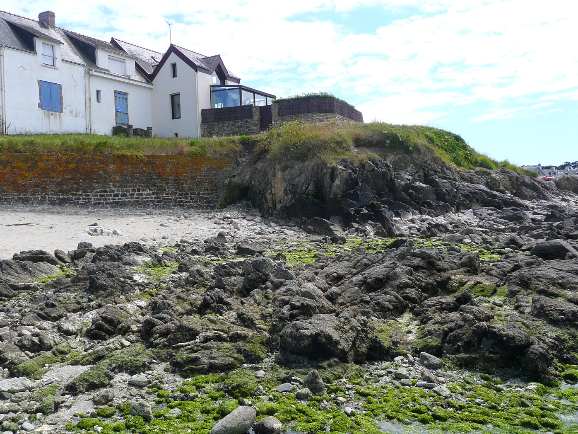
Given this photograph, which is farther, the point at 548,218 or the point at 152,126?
the point at 152,126

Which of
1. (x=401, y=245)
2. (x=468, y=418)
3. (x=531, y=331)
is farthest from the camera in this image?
(x=401, y=245)

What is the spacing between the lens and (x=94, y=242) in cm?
1236

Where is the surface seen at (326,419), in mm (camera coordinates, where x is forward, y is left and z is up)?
(4014, -323, -1725)

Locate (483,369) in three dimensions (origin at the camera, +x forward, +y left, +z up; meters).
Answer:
(4.91, -2.03, -1.59)

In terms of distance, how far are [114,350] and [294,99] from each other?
1993 centimetres

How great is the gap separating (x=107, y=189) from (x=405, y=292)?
1413cm

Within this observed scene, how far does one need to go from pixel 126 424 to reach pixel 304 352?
193 centimetres

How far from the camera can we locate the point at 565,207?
2074 centimetres

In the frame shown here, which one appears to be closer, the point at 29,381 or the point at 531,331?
the point at 29,381

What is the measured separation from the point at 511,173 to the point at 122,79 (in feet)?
69.2

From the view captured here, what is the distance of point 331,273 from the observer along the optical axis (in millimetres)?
8307

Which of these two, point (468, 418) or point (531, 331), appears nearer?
point (468, 418)

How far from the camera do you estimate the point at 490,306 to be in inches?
258

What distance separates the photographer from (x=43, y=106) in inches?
890

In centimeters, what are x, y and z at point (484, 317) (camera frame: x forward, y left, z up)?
(567, -236, -121)

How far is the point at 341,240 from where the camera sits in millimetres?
13199

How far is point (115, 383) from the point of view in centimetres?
465

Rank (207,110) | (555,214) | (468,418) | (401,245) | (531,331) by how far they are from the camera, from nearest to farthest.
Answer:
(468,418)
(531,331)
(401,245)
(555,214)
(207,110)

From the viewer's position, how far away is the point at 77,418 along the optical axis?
4041mm

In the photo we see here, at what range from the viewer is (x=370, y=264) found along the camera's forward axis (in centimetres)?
839

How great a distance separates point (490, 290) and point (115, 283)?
5.88 meters

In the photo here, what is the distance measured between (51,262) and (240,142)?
12.5 meters
